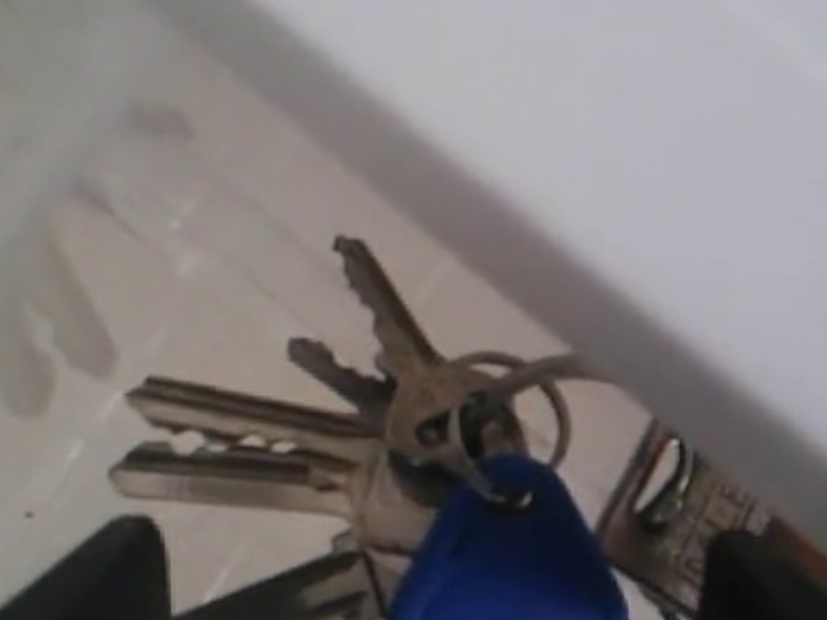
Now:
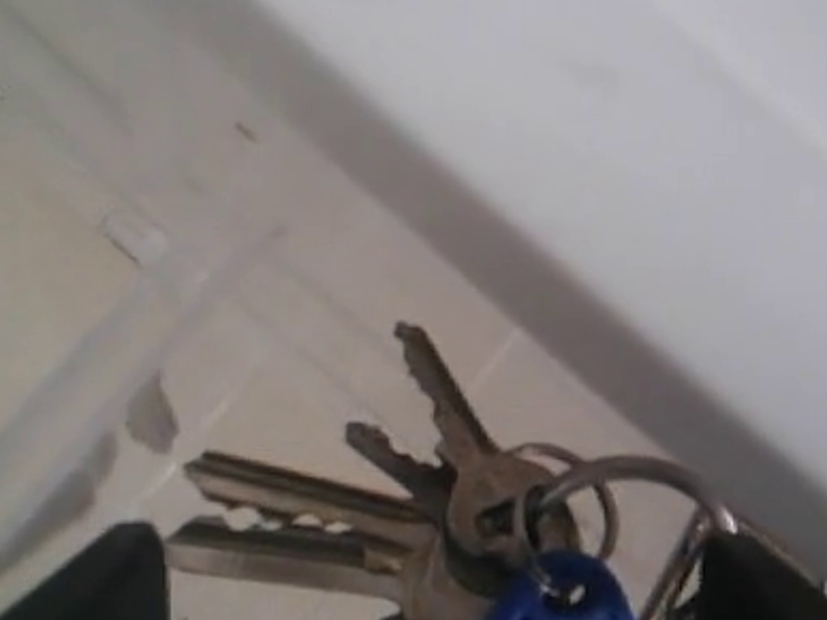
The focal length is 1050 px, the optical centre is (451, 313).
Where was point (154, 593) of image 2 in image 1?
on the gripper
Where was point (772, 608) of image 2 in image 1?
on the gripper
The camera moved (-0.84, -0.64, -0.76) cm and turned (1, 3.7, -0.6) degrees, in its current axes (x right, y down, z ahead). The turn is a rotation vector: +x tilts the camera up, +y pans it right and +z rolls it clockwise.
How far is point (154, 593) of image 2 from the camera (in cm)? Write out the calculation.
Same point in image 1: it moves with the camera, so can't triangulate
Estimated depth: about 10.9 cm
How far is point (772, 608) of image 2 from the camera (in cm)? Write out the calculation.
Same point in image 1: it moves with the camera, so can't triangulate
Estimated depth: about 9.8 cm
